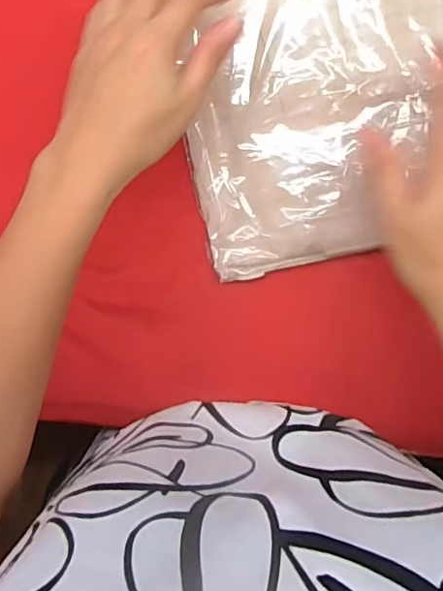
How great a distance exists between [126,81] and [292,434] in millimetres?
215

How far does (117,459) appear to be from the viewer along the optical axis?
11.02 inches

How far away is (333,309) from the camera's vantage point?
0.425 metres

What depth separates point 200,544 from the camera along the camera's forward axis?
0.791ft

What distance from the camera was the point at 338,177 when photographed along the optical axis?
1.268ft

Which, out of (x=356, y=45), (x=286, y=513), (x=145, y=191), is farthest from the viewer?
(x=145, y=191)

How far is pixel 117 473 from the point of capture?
0.269 meters

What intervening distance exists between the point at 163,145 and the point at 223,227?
117mm

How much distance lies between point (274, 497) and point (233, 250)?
0.612ft

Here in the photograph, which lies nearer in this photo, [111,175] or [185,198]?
[111,175]

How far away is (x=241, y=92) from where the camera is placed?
1.229 ft

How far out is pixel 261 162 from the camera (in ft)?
1.271

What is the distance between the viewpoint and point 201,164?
39.6 centimetres

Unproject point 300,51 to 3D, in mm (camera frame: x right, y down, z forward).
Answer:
(55, -171, 363)

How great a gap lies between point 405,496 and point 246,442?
0.282 ft

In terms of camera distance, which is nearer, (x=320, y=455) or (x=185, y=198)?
(x=320, y=455)

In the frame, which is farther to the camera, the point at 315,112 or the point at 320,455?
the point at 315,112

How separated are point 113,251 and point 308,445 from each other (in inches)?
7.82

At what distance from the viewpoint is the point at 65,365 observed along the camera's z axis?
41.9cm

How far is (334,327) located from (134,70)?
24.8 cm

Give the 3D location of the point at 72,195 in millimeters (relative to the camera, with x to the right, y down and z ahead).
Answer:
(-82, -55, 285)

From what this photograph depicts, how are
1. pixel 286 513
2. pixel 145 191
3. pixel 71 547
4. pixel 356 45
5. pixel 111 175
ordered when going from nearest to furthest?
pixel 71 547
pixel 286 513
pixel 111 175
pixel 356 45
pixel 145 191

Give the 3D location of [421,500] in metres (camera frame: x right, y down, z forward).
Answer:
(0.087, 0.089, 0.268)
